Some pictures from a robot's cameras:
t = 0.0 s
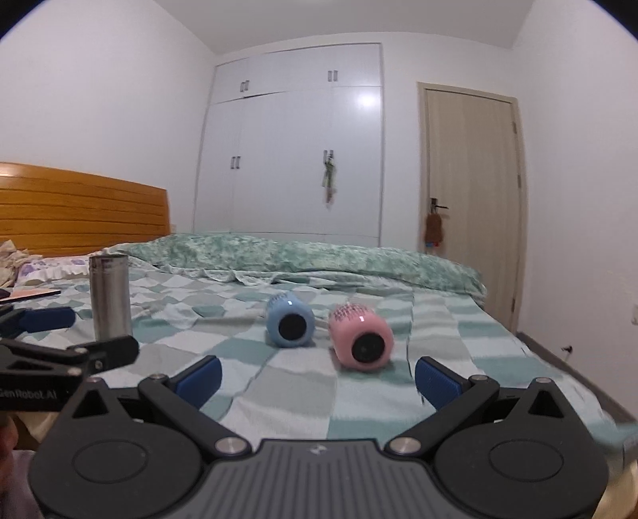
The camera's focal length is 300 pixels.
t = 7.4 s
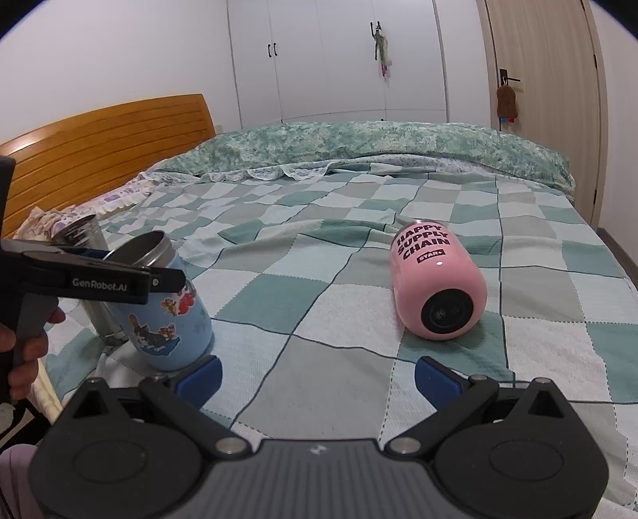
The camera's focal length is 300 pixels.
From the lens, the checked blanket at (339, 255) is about 0.40 meters away.
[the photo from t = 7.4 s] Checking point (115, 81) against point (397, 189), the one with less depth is point (397, 189).
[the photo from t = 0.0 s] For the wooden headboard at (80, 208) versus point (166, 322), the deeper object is the wooden headboard at (80, 208).
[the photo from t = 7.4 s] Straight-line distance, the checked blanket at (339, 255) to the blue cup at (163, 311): 0.25 meters.
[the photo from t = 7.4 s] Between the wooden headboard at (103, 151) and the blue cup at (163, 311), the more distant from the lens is the wooden headboard.
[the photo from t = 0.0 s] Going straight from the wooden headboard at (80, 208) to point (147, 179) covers 0.73 meters.
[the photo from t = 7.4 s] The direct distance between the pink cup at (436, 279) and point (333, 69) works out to 2.14 meters.
